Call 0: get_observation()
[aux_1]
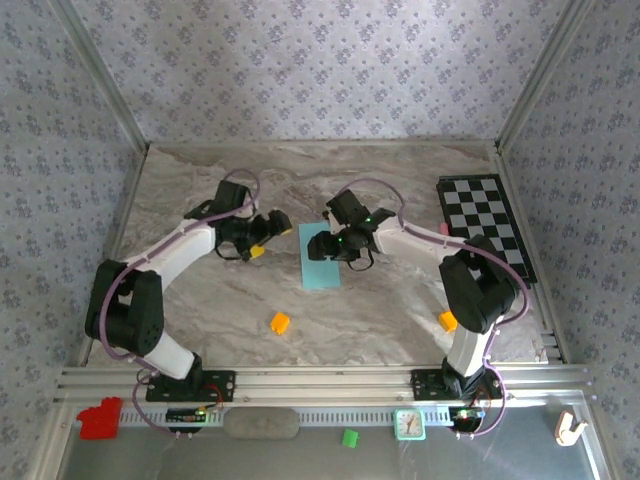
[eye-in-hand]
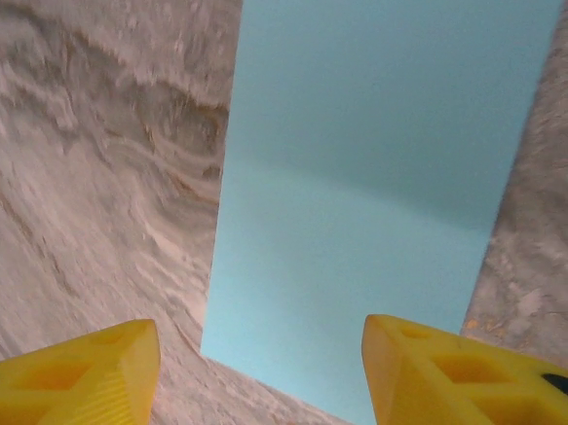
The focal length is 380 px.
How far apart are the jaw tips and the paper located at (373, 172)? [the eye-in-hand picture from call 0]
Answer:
Close to 3 in.
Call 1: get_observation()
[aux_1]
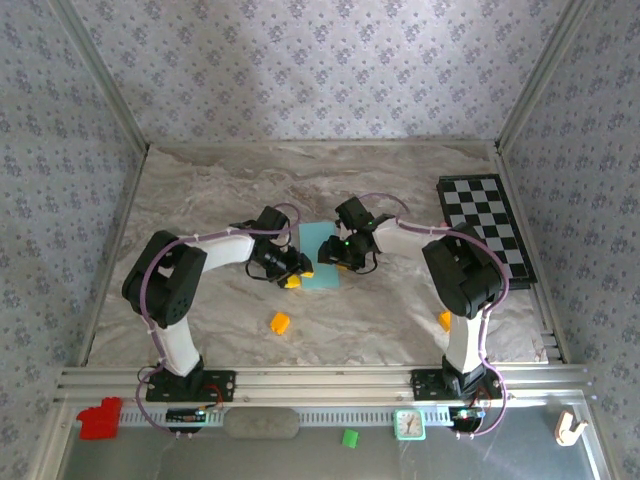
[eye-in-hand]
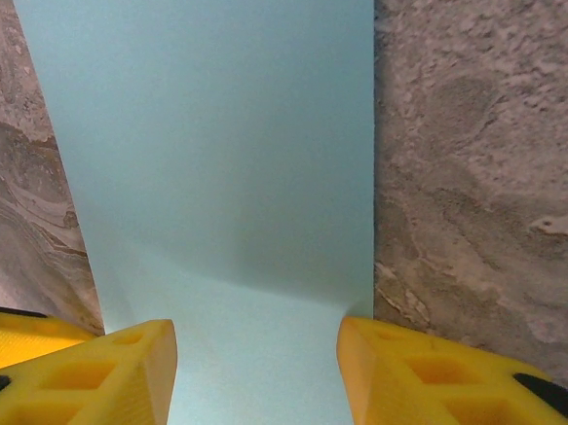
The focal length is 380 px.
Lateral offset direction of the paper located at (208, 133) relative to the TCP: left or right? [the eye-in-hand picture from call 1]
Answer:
Left, judging by the image.
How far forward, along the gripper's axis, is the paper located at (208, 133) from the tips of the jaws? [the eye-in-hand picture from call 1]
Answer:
1 in in the pointing direction.
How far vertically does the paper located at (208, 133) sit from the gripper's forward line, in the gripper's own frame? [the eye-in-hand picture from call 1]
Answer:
It's 2 in up.
